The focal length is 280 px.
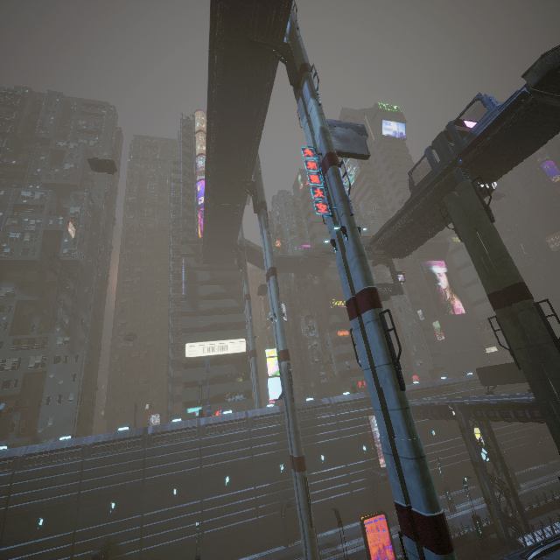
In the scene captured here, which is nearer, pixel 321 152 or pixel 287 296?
pixel 321 152

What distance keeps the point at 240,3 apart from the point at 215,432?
41.4 metres

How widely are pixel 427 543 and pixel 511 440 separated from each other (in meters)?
48.1

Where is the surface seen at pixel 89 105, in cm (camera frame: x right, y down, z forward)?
(-4635, -4251, 6819)

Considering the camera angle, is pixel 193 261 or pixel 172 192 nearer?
pixel 193 261

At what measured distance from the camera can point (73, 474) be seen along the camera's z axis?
2909 cm

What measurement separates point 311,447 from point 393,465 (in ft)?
90.6

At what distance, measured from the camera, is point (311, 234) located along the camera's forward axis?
64812 mm

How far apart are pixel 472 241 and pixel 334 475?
3235cm

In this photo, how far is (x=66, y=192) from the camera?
188 ft

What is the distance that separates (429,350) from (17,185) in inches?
3594

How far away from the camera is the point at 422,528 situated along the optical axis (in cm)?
1042

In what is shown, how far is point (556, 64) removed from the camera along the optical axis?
52.5 ft

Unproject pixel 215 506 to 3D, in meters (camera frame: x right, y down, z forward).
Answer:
(-7.16, 25.19, 31.19)

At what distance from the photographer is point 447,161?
2286cm

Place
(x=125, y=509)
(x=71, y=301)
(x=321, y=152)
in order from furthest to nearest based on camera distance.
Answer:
1. (x=71, y=301)
2. (x=125, y=509)
3. (x=321, y=152)

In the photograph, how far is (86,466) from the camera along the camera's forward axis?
2959 cm

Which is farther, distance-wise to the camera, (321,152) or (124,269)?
(124,269)

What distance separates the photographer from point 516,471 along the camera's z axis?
42.3 m

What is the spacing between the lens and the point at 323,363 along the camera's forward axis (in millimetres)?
52656

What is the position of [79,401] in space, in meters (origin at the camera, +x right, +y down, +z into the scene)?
(-31.13, 18.79, 43.41)

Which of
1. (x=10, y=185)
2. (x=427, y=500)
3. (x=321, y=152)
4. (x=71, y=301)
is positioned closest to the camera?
(x=427, y=500)

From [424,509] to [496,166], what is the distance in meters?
24.1
